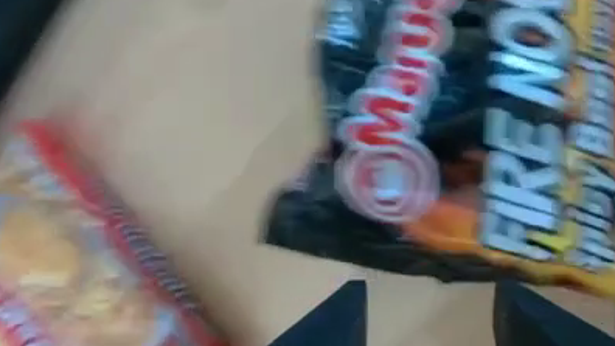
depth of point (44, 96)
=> 23.3 cm, roughly.
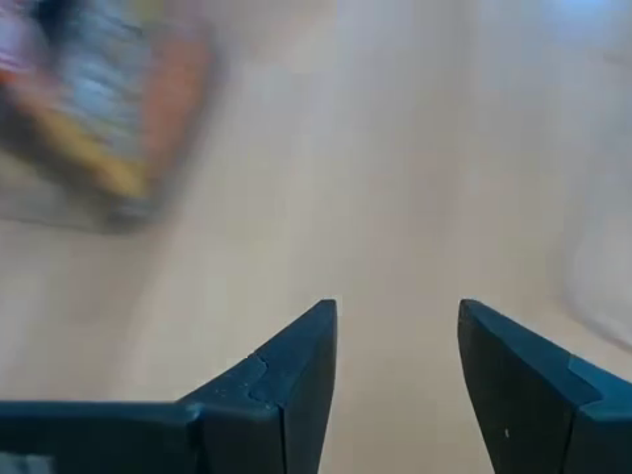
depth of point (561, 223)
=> 21.6 cm, roughly.
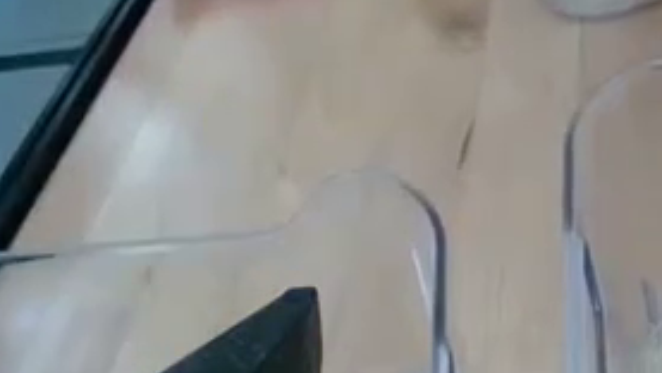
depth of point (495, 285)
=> 29.6 cm, roughly.
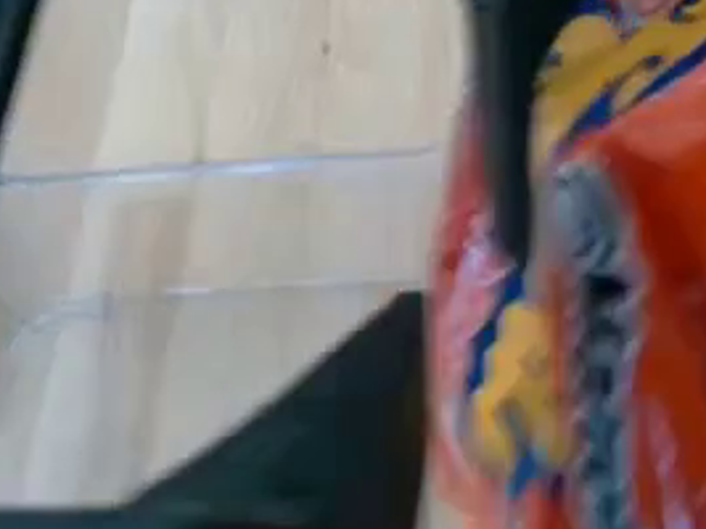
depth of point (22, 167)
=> 38.7 cm, roughly.
